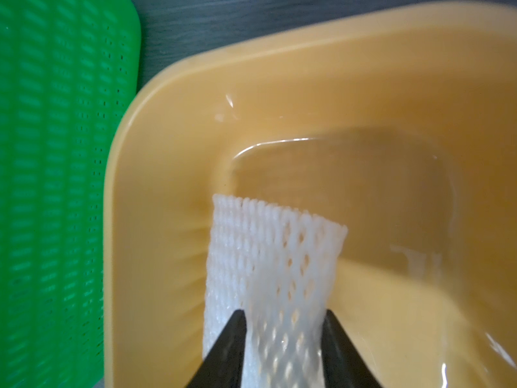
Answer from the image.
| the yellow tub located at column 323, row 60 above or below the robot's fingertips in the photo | above |
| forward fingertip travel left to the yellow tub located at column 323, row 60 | 1.6 centimetres |
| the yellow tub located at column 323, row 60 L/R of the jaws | right |
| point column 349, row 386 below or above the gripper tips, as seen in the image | below |
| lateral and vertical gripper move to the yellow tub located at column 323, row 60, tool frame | 1.1 centimetres right / 9.3 centimetres up |
